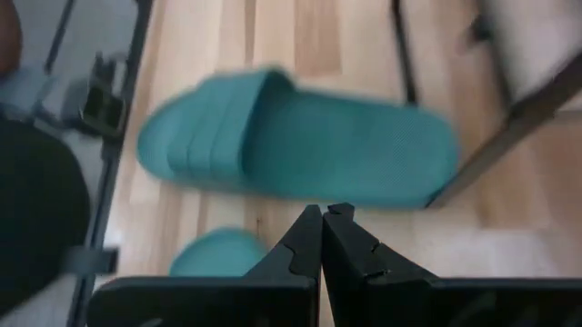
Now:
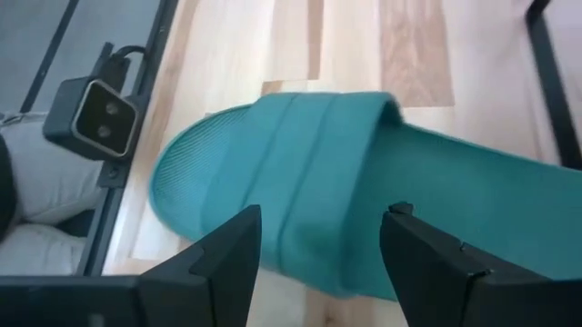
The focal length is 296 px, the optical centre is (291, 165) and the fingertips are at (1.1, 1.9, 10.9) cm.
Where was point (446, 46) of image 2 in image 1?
[339, 29]
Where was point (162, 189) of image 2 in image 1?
[145, 150]
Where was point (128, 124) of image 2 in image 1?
[118, 110]
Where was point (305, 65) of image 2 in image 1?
[243, 54]
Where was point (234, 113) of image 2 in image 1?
[187, 97]
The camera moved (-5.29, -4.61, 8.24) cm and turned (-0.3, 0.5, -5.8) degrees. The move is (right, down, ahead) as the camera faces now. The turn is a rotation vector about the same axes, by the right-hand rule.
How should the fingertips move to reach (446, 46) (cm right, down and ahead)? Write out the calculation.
Match in image 1: (339, 29)
Lens distortion: small
With the camera's turn undone = (339, 29) rotated by (0.3, -0.5, 5.8) degrees = (350, 33)
Shift in x = 350 - 446 = -96 px
Pixels from centre = 350 - 291 = 59 px
Depth = (focal length · move right - pixels from centre · move ahead) / shift = (296 · (-5.29) - 59 · 8.24) / (-96) = (-1565.84 - 486.16) / (-96) = -2052 / (-96) = 21.4 cm
Right of the camera ≈ 11.3 cm
Down from the camera ≈ -8.7 cm
From the fingertips = (right, down, depth) - fingertips = (11.3, -8.7, 21.4) - (1.1, 1.9, 10.9) = (10.2, -10.6, 10.5) cm
Would closing now pinch that exact spot? no
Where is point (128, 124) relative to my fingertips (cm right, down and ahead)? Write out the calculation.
Match in image 1: (118, 110)
Lens distortion: small
With the camera's turn undone = (118, 110) rotated by (0.3, -0.5, 5.8) degrees = (121, 91)
Shift in y = 91 - 124 = -33 px
Pixels from centre = 91 - 165 = -74 px
Depth = (focal length · move down - pixels from centre · move ahead) / shift = (296 · (-4.61) - (-74) · 8.24) / (-33) = (-1364.56 - (-609.76)) / (-33) = -754.8 / (-33) = 22.9 cm
Right of the camera = (x - centre x) · depth / focal length = (128 - 291) · 22.9 / 296 = -12.6 cm
Down from the camera = (y - centre y) · depth / focal length = (124 - 165) · 22.9 / 296 = -3.2 cm
From the fingertips = (right, down, depth) - fingertips = (-12.6, -3.2, 22.9) - (1.1, 1.9, 10.9) = (-13.7, -5.1, 12.0) cm
Would closing now pinch that exact spot? no
